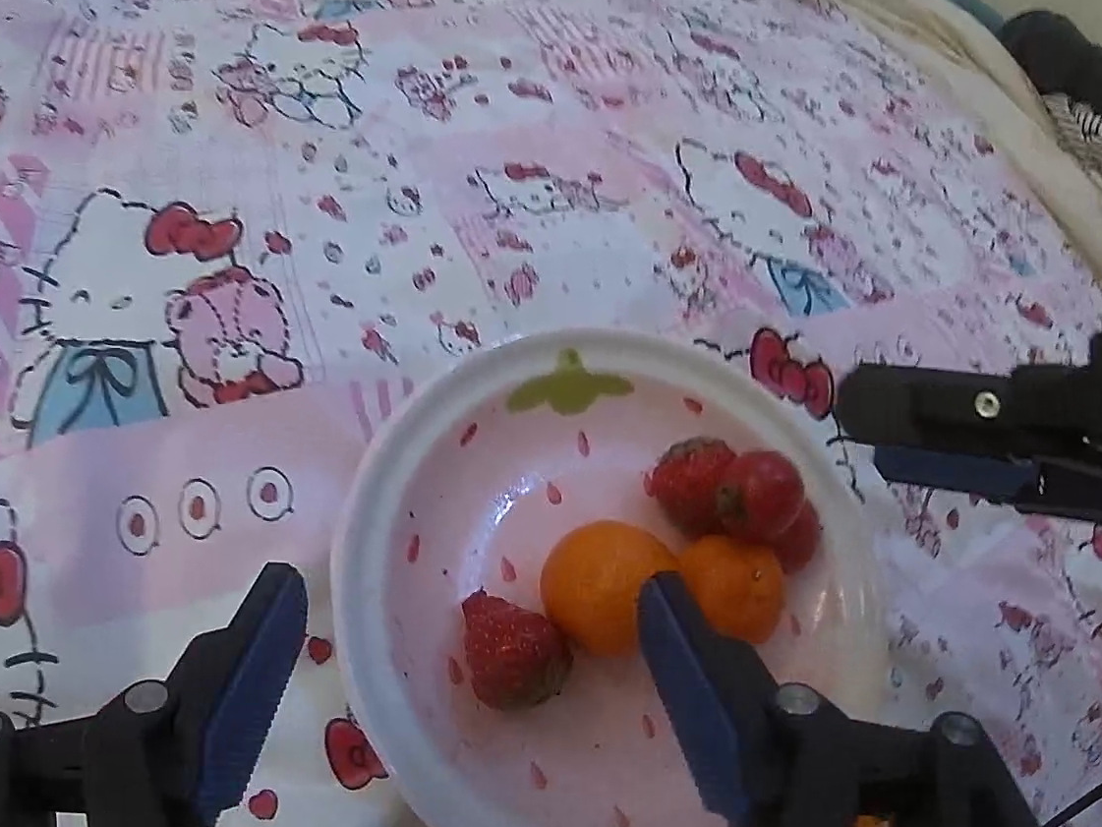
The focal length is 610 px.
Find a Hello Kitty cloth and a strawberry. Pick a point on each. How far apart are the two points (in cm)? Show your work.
Hello Kitty cloth: at (91, 329), depth ≈ 18.5 cm
Strawberry: at (517, 653), depth ≈ 15.6 cm
Offset across the image ≈ 17.7 cm
Depth offset = 18.5 - 15.6 = 2.9 cm
Distance = sqrt(offset across the image^2 + depth offset^2) = sqrt(17.7^2 + 2.9^2) = 17.9 cm
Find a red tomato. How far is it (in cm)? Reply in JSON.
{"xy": [758, 498], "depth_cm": 17.0}
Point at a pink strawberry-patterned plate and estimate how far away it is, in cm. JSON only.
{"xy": [534, 441], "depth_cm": 21.8}
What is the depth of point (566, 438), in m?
0.224
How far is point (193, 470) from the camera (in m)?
0.175
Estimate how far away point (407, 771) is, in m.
0.136
